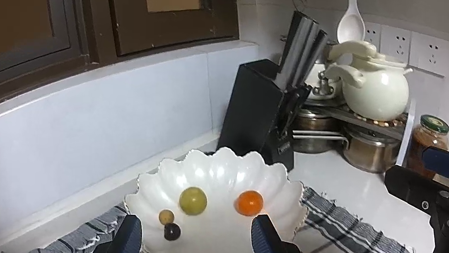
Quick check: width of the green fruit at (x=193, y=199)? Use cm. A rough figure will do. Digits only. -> 5
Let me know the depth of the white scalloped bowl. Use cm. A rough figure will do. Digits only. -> 38
